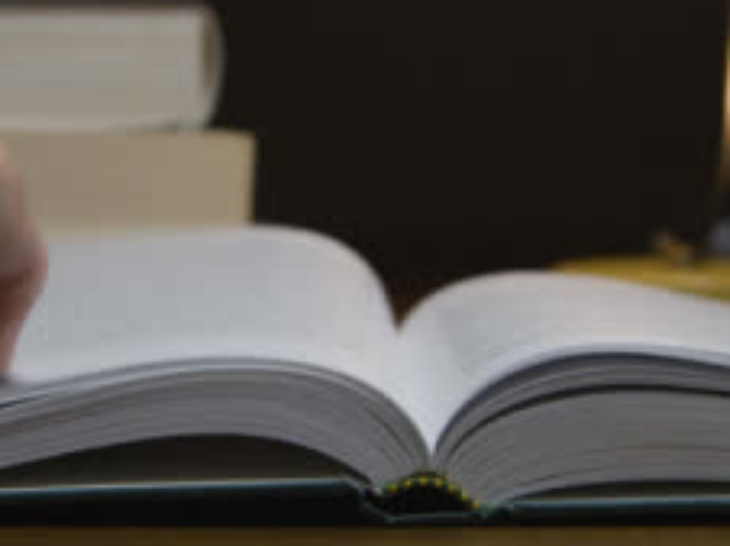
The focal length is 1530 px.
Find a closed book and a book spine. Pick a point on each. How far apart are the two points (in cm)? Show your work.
Closed book: at (79, 63), depth ≈ 74.3 cm
Book spine: at (424, 495), depth ≈ 40.0 cm
Offset in the image plane ≈ 20.3 cm
Depth offset = 74.3 - 40.0 = 34.3 cm
Straight-line distance = sqrt(offset in the image plane^2 + depth offset^2) = sqrt(20.3^2 + 34.3^2) = 39.9 cm
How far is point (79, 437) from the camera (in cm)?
39.5
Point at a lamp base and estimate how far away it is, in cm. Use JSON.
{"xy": [715, 279], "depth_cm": 69.3}
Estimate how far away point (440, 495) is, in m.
0.40
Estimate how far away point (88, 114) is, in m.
0.74
